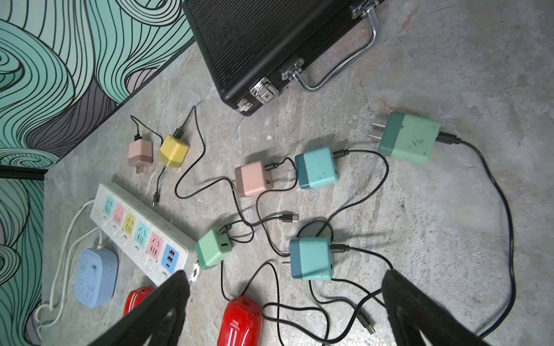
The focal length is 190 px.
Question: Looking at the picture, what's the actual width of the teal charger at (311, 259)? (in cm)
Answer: It measures about 4.8 centimetres.

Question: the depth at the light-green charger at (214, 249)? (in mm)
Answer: 275 millimetres from the camera.

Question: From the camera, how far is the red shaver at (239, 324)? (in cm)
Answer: Estimated at 24.3 centimetres.

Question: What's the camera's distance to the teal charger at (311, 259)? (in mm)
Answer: Close to 217 millimetres.

